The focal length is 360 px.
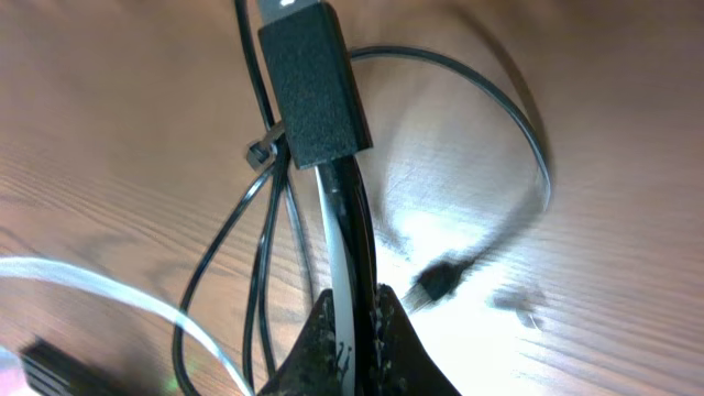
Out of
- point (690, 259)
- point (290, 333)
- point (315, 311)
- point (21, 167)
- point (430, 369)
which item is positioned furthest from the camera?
point (21, 167)

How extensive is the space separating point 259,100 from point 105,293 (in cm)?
28.0

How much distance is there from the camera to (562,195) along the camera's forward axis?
161 millimetres

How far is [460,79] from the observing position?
16.5 centimetres

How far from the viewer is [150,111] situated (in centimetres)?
25.6

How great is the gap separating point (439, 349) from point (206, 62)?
226mm

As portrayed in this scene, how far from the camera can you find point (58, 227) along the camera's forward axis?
355 millimetres

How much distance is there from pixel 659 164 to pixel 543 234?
0.052 m

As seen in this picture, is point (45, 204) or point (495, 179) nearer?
point (495, 179)

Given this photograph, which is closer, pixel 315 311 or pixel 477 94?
pixel 315 311

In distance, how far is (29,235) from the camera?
38.6 centimetres

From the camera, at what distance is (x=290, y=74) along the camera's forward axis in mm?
72

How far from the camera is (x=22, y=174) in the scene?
0.356 meters

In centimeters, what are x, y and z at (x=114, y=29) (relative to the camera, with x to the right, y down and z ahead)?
(-16.4, -11.7, 24.8)

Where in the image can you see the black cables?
[517,121]

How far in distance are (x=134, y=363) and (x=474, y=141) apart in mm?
399

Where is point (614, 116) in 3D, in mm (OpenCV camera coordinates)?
(109, -33, 145)

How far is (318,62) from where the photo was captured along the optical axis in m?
0.070
